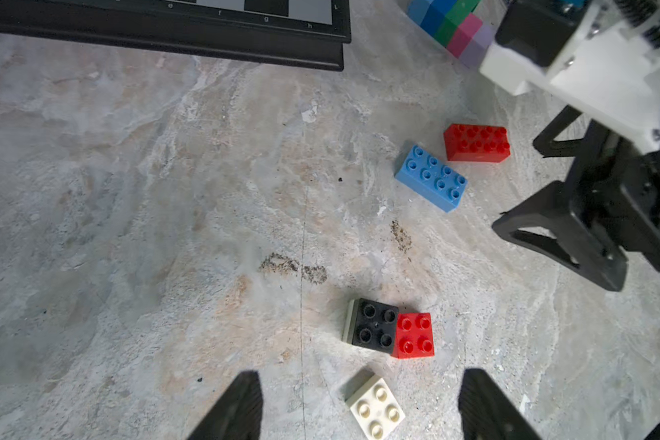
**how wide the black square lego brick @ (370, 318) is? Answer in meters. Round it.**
Looks like 0.04 meters.

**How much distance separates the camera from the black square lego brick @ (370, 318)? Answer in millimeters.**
Estimated at 252 millimeters.

